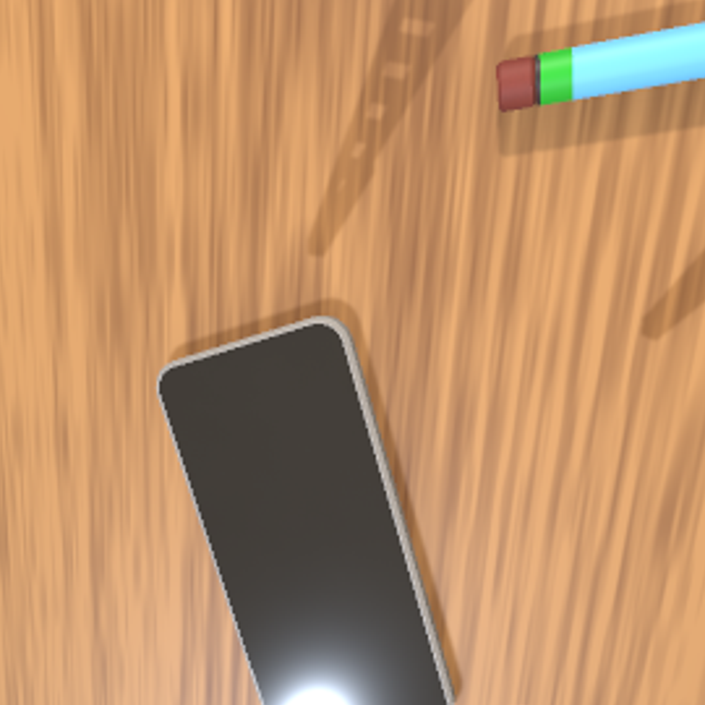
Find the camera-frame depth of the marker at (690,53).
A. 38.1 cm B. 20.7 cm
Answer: B
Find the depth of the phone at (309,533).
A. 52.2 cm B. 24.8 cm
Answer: B
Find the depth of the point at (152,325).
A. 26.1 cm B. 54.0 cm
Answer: A
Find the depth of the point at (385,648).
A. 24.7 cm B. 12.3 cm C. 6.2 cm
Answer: A
